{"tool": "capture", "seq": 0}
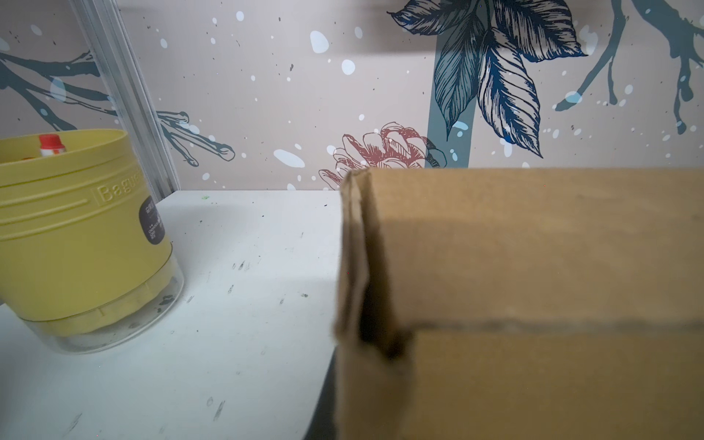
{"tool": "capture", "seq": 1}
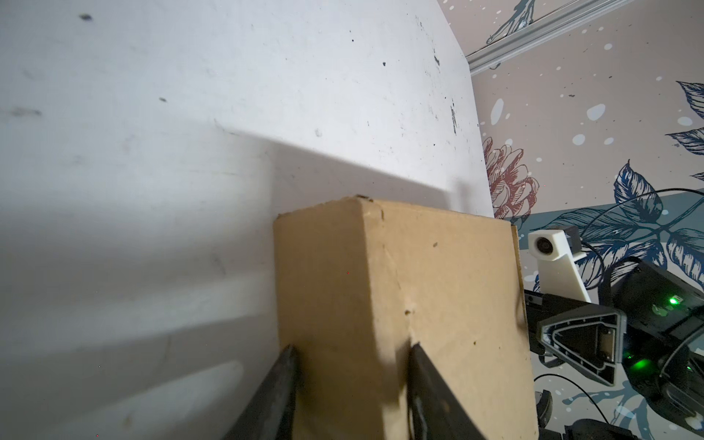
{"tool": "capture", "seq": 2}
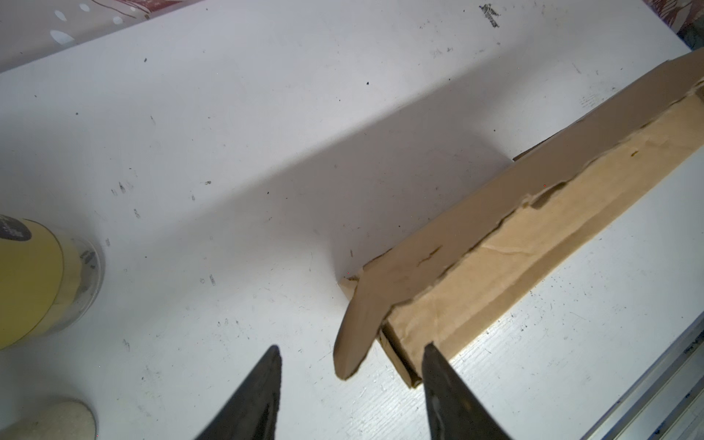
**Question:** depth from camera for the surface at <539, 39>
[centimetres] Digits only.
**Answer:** 40

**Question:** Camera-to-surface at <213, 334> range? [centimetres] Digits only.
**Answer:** 26

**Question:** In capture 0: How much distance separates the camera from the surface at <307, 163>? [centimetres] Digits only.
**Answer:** 52

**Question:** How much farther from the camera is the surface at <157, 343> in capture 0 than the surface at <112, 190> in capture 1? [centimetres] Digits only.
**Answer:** 15

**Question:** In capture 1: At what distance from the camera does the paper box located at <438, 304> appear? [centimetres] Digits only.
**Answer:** 12

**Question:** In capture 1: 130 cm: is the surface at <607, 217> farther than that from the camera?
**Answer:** No.

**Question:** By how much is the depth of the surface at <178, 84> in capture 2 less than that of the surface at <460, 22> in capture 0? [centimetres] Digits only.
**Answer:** 7

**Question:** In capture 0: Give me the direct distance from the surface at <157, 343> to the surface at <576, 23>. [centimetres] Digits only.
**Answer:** 69

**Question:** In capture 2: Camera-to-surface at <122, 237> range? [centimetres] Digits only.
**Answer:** 28

